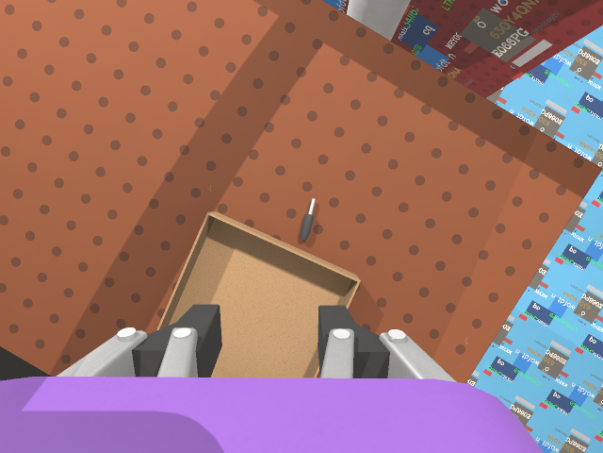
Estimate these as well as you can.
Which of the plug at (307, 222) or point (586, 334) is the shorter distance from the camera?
plug at (307, 222)
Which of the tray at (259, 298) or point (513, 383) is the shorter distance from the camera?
tray at (259, 298)
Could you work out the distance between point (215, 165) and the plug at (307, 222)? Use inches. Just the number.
4.7
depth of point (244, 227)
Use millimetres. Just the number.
353
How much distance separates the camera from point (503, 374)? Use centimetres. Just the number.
103.8
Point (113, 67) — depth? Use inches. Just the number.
14.8
